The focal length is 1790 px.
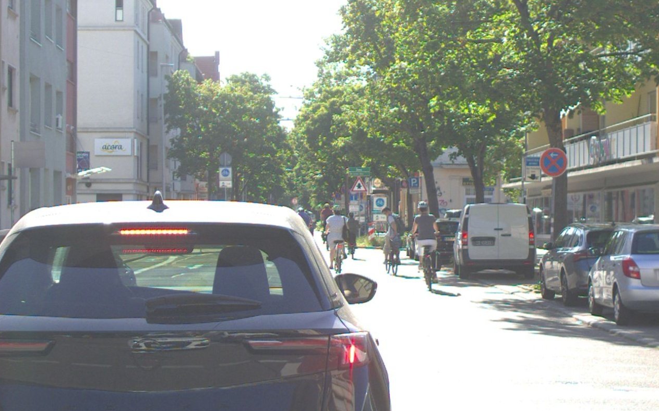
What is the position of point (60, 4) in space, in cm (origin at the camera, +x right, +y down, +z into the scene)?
(-874, -649, 5795)

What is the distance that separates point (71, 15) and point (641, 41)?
29.8 metres

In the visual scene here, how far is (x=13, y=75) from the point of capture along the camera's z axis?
49.7 m

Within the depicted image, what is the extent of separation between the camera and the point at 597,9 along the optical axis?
36935mm

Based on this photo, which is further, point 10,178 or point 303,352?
point 10,178

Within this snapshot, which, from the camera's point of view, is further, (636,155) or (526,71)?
(636,155)

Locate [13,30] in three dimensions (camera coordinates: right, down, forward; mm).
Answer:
(-8787, -4852, 49677)

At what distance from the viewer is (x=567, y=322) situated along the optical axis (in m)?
28.0

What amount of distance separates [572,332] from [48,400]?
19.4 m

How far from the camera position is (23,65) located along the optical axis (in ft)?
169

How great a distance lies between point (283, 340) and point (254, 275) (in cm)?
34

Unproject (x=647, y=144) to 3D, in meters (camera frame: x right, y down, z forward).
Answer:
(9.72, -1.87, 54.94)

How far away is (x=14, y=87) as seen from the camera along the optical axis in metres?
49.6

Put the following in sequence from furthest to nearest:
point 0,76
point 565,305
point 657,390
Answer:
point 0,76 > point 565,305 > point 657,390

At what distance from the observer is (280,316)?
6504mm

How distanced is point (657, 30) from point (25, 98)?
896 inches

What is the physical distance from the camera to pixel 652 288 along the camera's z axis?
26.2 meters

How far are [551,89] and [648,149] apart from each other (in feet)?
61.6

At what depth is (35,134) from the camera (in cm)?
5399

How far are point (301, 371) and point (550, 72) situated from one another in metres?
30.9

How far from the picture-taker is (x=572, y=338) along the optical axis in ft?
78.5

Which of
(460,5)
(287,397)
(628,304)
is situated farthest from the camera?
(460,5)

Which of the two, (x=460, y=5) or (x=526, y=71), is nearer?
(x=526, y=71)
